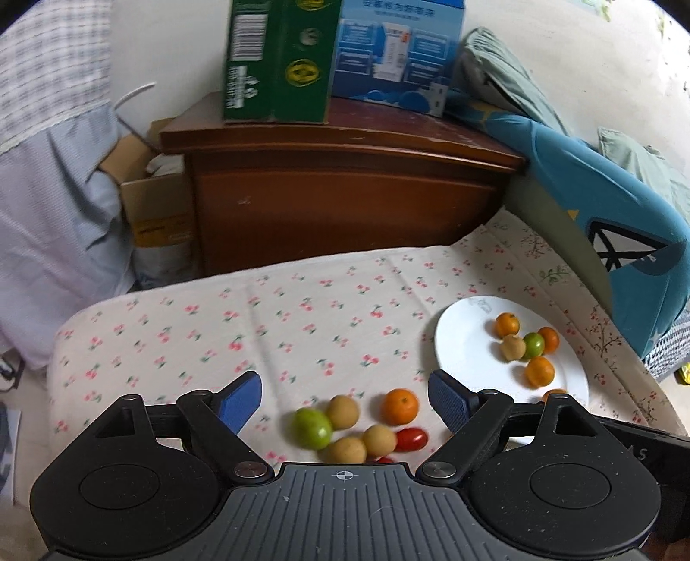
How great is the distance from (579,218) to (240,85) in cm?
43.1

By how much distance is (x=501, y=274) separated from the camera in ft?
1.40

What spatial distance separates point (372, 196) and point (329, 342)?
0.21 metres

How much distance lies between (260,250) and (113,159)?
0.35 meters

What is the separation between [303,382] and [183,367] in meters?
0.12

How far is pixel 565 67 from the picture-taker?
0.62m

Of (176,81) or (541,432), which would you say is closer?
(541,432)

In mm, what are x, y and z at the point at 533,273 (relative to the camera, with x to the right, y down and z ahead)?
(259, -33, 391)

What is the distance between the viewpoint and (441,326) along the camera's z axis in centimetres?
33.7

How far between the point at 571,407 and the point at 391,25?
0.63 metres

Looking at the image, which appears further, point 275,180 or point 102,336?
point 275,180

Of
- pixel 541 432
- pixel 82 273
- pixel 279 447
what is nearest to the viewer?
pixel 541 432

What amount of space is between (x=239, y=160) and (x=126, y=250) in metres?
0.34

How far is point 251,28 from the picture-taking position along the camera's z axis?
0.23 metres

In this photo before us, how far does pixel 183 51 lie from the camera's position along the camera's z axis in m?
0.50

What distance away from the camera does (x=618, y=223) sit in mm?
272

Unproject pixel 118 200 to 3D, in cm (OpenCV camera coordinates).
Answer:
(-38.3, -16.4, 42.7)

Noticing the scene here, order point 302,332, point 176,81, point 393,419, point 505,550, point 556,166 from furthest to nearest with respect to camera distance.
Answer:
point 176,81, point 556,166, point 302,332, point 393,419, point 505,550

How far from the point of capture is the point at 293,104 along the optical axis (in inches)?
11.57

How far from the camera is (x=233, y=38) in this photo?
0.23 metres

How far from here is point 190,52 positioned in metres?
0.50

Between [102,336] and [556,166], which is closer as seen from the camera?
[102,336]

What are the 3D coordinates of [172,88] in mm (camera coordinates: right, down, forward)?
(-399, -481, 545)
